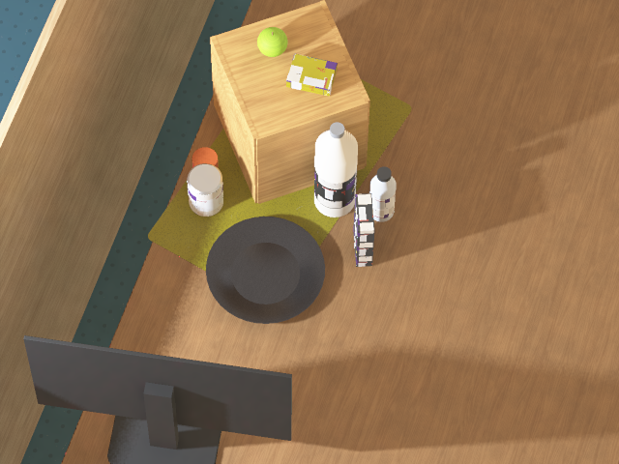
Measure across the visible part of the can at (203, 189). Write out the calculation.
Real size ≈ 7.3 cm
Endpoints: (188, 189), (222, 189)
Size in the image = 222 − 188 = 34 px
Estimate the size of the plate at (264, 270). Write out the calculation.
Real size ≈ 24.8 cm
Endpoints: (206, 270), (324, 270)
Size in the image = 324 − 206 = 118 px
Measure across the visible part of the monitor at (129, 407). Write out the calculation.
Real size ≈ 51.6 cm
Endpoints: (36, 394), (291, 431)
Size in the image = √((291 − 36)² + (431 − 394)²) = 258 px
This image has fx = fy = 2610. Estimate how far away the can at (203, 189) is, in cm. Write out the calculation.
Distance = focal length × real size / size in the image = 2610 × 7.3 / 34 = 560.4 cm
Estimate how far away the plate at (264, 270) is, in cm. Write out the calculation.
Distance = focal length × real size / size in the image = 2610 × 24.8 / 118 = 548.5 cm
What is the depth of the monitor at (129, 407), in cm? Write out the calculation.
Distance = focal length × real size / size in the image = 2610 × 51.6 / 258 = 522.0 cm
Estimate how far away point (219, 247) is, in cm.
549.4
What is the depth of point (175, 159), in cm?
658.9
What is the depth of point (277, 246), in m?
5.512
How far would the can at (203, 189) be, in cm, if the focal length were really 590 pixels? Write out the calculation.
Distance = focal length × real size / size in the image = 590 × 7.3 / 34 = 126.7 cm
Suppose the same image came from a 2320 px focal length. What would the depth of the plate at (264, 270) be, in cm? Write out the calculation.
Distance = focal length × real size / size in the image = 2320 × 24.8 / 118 = 487.6 cm
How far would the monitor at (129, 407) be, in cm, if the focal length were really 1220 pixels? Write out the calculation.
Distance = focal length × real size / size in the image = 1220 × 51.6 / 258 = 244.0 cm
